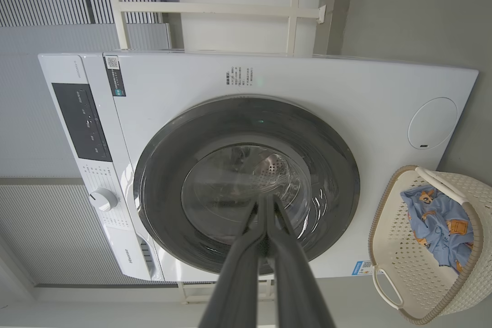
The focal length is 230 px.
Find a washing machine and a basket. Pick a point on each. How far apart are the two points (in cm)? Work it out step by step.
Washing machine: pixel (202, 130), depth ≈ 36.8 cm
Basket: pixel (436, 293), depth ≈ 45.6 cm
Difference across the image ≈ 57.1 cm
Depth difference = 45.6 - 36.8 = 8.8 cm
Straight-line distance = √(difference across the image² + depth difference²) = √(57.1² + 8.8²) = 57.8 cm
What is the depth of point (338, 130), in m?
0.430
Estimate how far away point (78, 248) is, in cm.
202.7
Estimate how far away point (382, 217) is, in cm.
53.0
